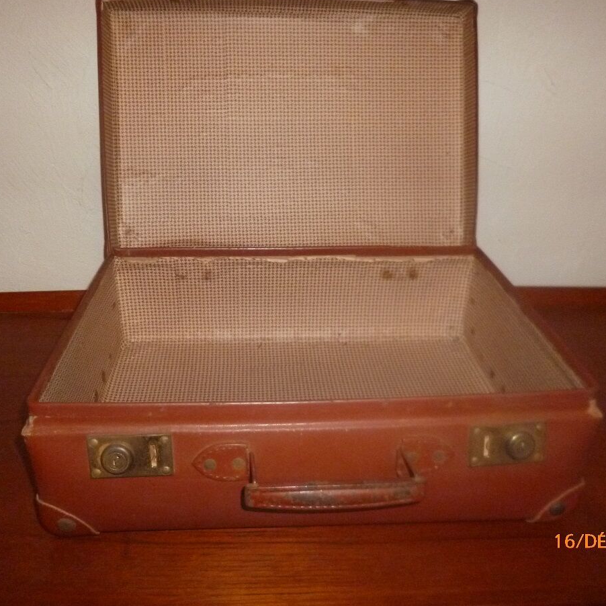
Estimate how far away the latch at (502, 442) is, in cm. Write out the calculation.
Edge pixels: (469, 447), (544, 442)
Real size: about 6.5 cm
Size in the image = sqrt((544 - 469)^2 + (447 - 442)^2) = 75 px
Focal length: about 600 px
Distance = focal length * real size / size in the image = 600 * 6.5 / 75 = 52.0 cm
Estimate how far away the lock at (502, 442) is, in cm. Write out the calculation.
Edge pixels: (469, 446), (544, 441)
Real size: about 6.5 cm
Size in the image = sqrt((544 - 469)^2 + (446 - 441)^2) = 75 px
Distance = focal length * real size / size in the image = 600 * 6.5 / 75 = 52.0 cm
